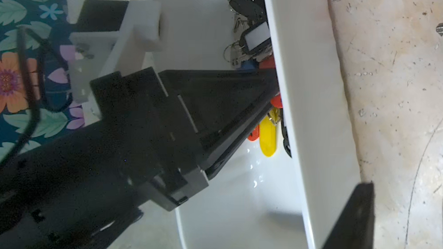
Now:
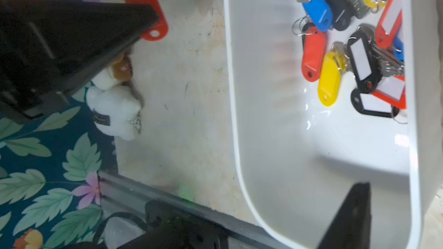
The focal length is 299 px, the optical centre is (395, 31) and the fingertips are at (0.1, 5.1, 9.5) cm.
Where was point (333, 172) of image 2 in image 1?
[280, 226]
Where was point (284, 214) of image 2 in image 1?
out of view
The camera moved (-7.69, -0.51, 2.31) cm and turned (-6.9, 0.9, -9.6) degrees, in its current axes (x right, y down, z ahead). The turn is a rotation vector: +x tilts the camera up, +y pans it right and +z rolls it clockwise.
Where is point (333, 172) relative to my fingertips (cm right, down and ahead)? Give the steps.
Match in image 1: (280, 226)
Lens distortion: small
With the camera's turn undone = (280, 226) rotated by (6.9, -0.9, 9.6) degrees = (256, 159)
Disparity in x = 256 - 333 = -77 px
Pixels from centre = 256 - 395 = -139 px
Depth = (focal length * move right - pixels from centre * move ahead) / disparity = (299 * (-7.69) - (-139) * 2.31) / (-77) = (-2299.31 - (-321.09)) / (-77) = -1978.22 / (-77) = 25.7 cm
Right of the camera ~ -5.4 cm
Down from the camera ~ 11.4 cm
From the fingertips = (right, down, depth) - fingertips = (-5.4, 11.4, 25.7) - (0.1, 5.1, 9.5) = (-5.5, 6.3, 16.2) cm
Between the fingers? no
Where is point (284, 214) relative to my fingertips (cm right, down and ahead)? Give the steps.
Match in image 1: out of view, so can't triangulate
Depth ~ 22.3 cm
Right of the camera ~ -8.3 cm
Down from the camera ~ 12.8 cm
From the fingertips = (right, down, depth) - fingertips = (-8.3, 12.8, 22.3) - (0.1, 5.1, 9.5) = (-8.4, 7.7, 12.8) cm
Between the fingers? no
